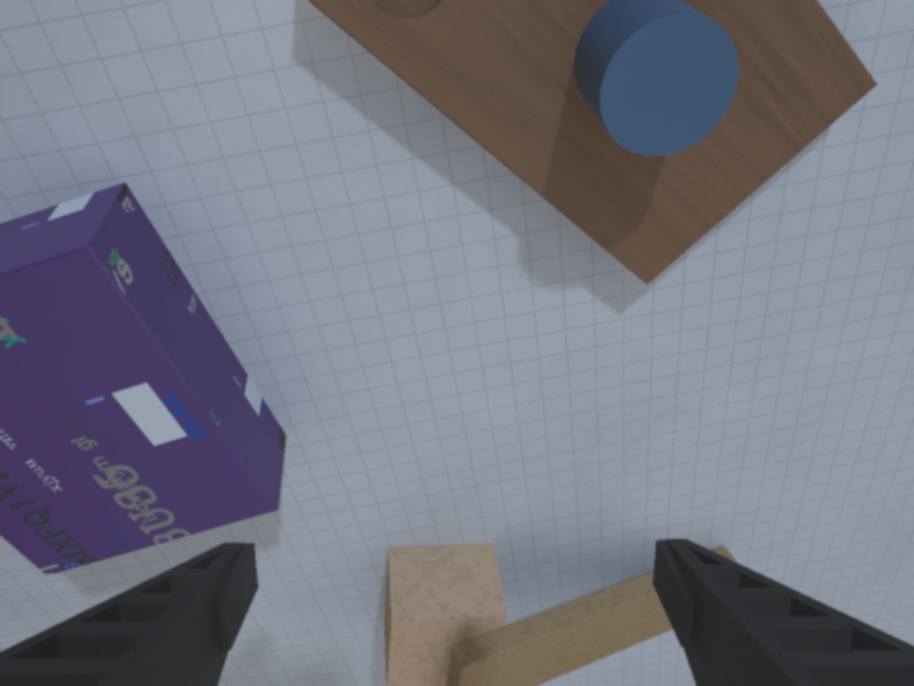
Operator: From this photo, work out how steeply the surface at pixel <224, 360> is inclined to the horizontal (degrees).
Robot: 90
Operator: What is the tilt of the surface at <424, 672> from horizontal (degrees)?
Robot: 0
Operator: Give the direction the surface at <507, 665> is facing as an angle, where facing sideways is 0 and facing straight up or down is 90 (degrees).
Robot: 72
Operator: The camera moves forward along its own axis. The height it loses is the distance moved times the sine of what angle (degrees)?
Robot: 52
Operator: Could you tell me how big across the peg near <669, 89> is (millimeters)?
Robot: 30
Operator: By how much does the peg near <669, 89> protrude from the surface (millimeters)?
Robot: 23
